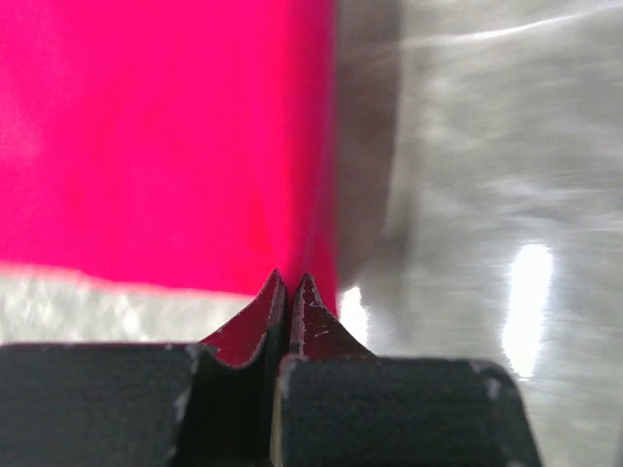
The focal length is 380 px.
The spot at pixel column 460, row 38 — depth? 17.2 cm
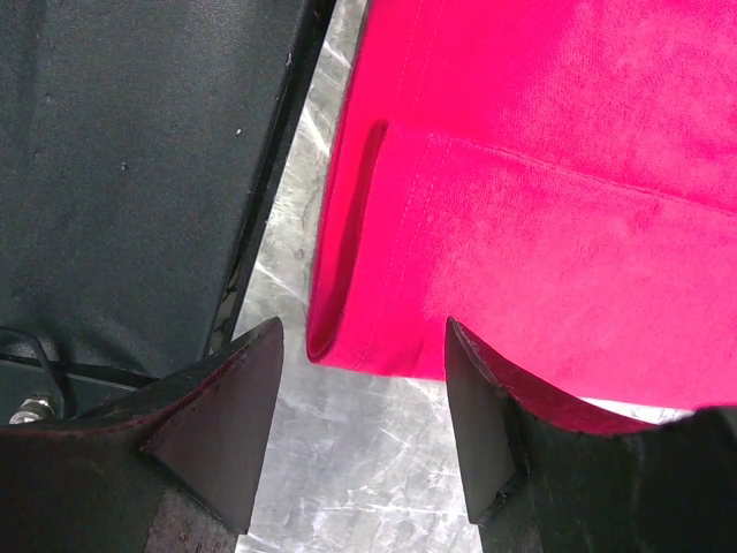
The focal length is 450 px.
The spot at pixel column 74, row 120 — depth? 13.2 cm
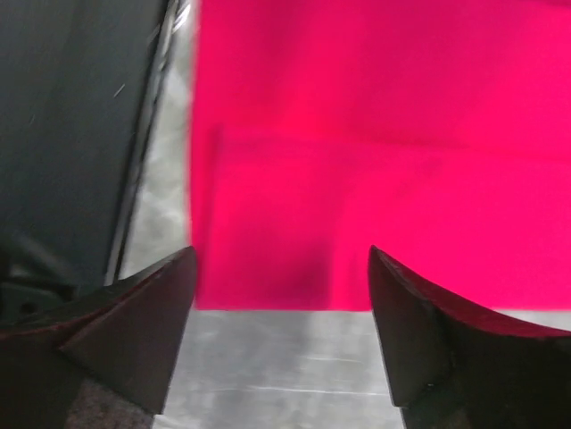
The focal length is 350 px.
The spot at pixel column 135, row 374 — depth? 9.3 cm
